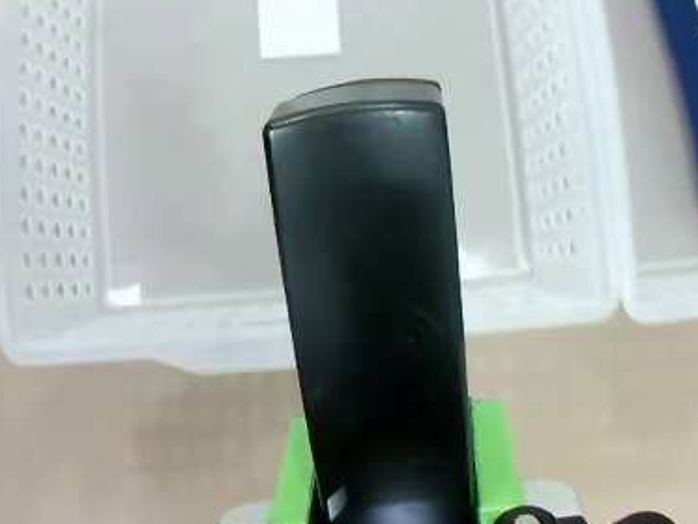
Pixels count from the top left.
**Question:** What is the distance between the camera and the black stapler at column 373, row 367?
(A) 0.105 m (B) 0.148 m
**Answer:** (A)

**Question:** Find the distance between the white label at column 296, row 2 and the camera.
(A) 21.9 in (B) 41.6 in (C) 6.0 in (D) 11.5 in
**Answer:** (D)

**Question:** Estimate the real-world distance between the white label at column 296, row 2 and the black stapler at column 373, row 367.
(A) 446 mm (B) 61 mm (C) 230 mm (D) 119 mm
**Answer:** (C)

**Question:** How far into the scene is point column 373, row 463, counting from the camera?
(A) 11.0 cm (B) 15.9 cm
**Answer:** (A)

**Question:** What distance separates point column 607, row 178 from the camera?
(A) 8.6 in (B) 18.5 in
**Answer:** (A)

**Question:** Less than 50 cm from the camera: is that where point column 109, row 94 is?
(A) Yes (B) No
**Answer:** (A)

